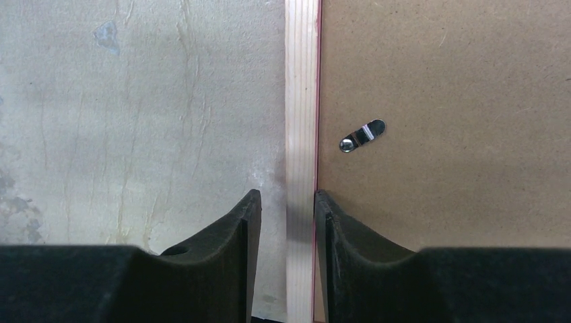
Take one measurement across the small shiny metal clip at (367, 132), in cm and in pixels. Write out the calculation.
Actual span ≈ 2.5 cm
Edges: (339, 148), (384, 123)
Apparent span = √((384 − 339)² + (148 − 123)²) = 51 px
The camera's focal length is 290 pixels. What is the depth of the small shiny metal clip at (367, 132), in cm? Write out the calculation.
Distance = focal length × actual span / apparent span = 290 × 2.5 / 51 = 14.2 cm
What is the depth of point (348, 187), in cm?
15.5
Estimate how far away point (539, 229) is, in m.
0.137
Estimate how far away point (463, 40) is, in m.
0.122
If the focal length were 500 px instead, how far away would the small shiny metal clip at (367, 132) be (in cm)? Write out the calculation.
Distance = focal length × actual span / apparent span = 500 × 2.5 / 51 = 24.5 cm
